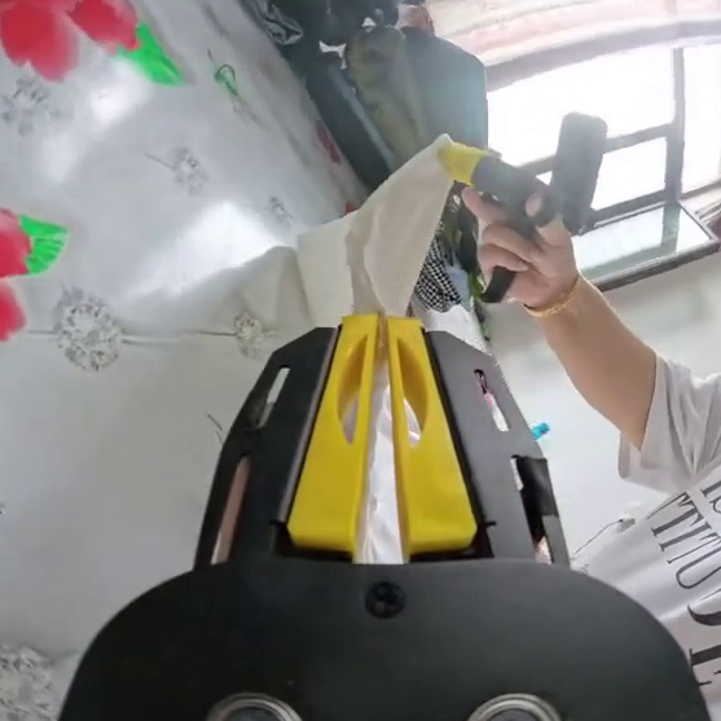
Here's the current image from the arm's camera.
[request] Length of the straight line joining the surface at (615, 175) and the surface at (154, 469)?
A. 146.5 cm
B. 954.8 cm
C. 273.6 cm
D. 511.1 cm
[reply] C
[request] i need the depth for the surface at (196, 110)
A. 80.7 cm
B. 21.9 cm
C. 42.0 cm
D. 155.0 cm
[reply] B
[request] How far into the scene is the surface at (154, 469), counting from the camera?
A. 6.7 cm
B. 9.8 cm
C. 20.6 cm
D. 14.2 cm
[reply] D
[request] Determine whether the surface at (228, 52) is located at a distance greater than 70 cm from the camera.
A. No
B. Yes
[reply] A
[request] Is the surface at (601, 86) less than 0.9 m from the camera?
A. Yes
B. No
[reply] B
